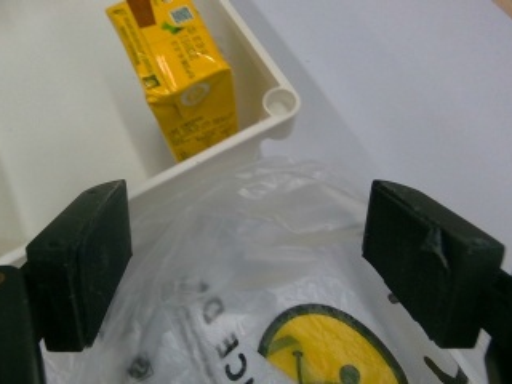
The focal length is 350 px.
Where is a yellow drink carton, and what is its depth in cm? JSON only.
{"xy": [183, 69], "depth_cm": 15.3}
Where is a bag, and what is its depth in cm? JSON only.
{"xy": [253, 300], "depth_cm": 21.9}
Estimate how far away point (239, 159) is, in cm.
19.0
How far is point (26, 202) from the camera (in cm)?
25.6
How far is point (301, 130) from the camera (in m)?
0.26
